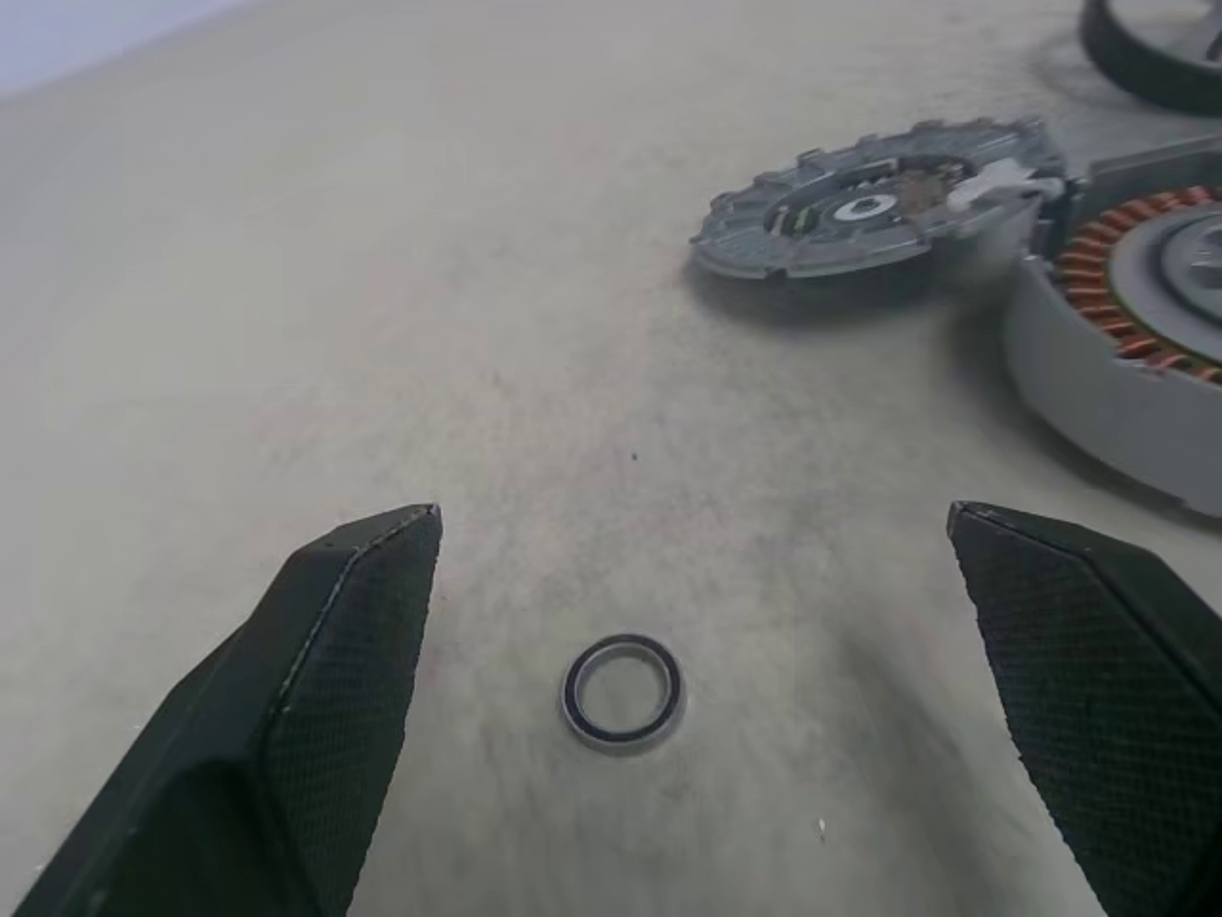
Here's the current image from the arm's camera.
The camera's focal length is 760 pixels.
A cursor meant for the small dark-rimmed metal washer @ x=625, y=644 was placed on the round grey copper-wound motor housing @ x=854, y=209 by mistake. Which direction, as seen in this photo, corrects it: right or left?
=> left
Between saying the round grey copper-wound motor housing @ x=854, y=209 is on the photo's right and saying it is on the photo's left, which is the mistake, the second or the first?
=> the second
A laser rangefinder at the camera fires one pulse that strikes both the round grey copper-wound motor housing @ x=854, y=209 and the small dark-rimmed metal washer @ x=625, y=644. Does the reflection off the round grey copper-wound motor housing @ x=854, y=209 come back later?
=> yes
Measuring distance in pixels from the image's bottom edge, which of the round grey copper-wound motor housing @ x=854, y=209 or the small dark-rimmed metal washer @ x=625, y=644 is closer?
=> the small dark-rimmed metal washer
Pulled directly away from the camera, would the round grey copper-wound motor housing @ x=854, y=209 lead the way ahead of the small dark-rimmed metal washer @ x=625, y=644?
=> yes
